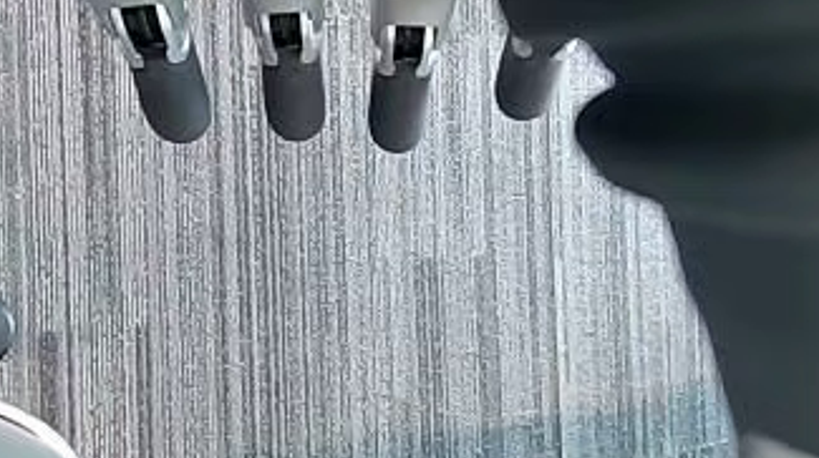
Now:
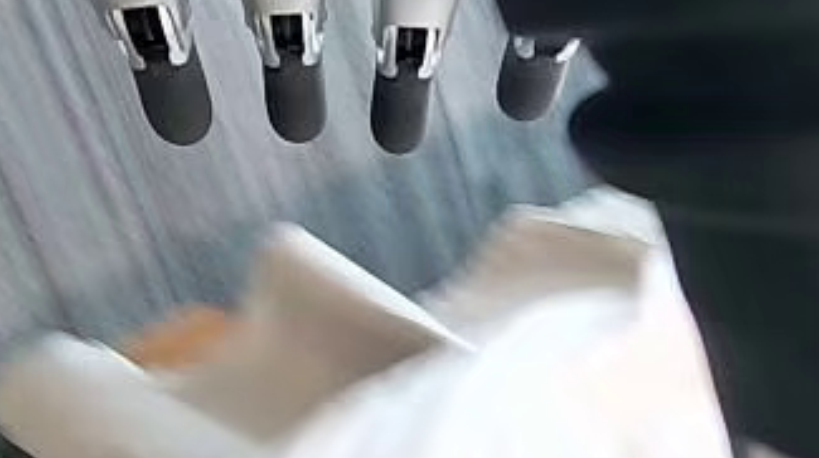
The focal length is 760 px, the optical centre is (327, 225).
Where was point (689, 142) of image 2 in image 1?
on the gripper
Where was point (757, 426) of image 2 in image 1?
on the gripper
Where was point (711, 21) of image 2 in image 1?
on the gripper
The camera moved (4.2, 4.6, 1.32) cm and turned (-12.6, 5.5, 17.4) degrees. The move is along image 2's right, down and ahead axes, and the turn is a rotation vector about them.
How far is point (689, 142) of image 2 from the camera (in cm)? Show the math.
In image 1: it moves with the camera, so can't triangulate
Depth by eye ~ 5.8 cm
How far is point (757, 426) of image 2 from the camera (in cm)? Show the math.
In image 1: it moves with the camera, so can't triangulate
Depth by eye ~ 6.5 cm
